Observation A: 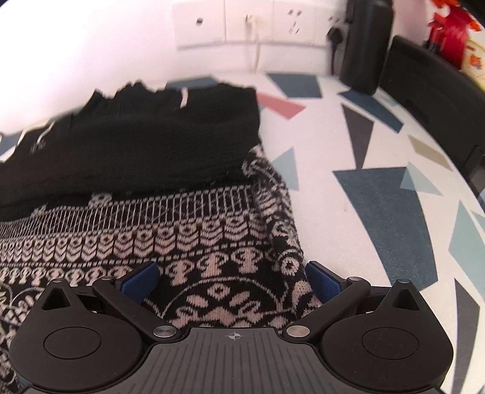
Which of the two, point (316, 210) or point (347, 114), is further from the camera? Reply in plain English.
That's point (347, 114).
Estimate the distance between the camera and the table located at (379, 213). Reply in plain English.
Depth: 180 mm.
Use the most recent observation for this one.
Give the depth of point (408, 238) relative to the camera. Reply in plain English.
162 mm.
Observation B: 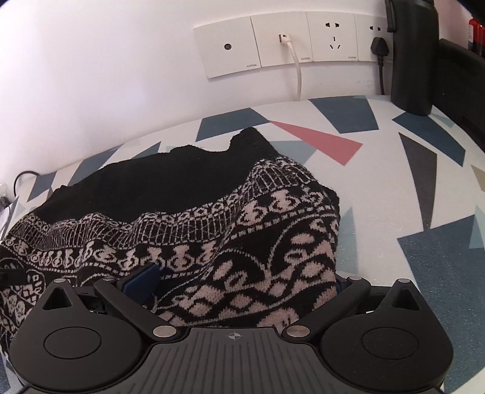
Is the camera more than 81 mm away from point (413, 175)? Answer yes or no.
yes
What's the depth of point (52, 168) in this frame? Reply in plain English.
It's 408 mm away.
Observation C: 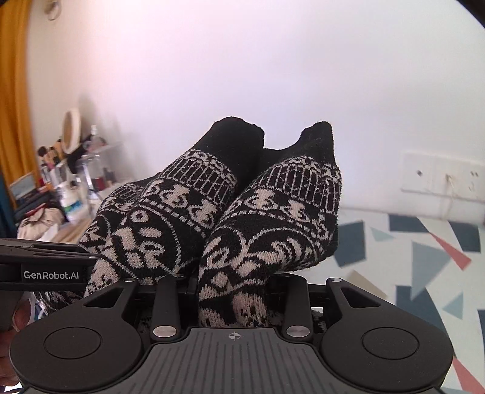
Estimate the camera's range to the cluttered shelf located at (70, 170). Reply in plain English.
Approximately 715 mm.
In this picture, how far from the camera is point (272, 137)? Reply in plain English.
I'd estimate 518 mm.
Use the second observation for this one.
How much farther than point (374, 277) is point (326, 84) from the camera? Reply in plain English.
I'd say 180 mm.
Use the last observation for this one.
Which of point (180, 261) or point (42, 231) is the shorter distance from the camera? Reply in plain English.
Looks like point (180, 261).
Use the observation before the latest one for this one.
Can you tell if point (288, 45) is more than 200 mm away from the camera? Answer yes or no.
yes
